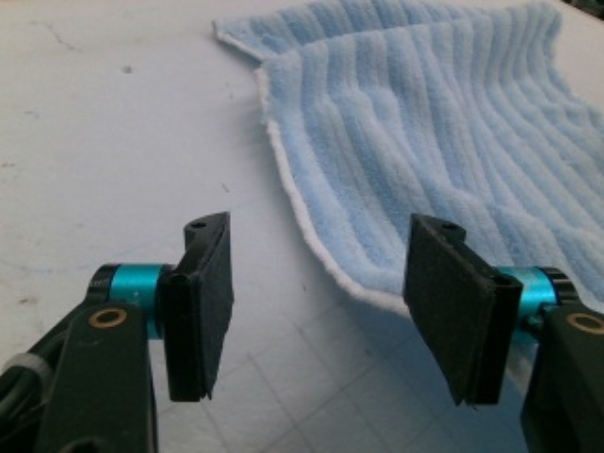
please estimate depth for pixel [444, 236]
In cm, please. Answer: 9.0 cm.
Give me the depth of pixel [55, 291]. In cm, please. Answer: 12.9 cm.
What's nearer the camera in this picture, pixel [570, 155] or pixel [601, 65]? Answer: Pixel [570, 155].
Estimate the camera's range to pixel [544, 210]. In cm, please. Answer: 21.1 cm.
